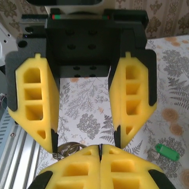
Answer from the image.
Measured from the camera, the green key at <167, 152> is 31.9 cm away.
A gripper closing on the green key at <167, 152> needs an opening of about 2.2 cm.
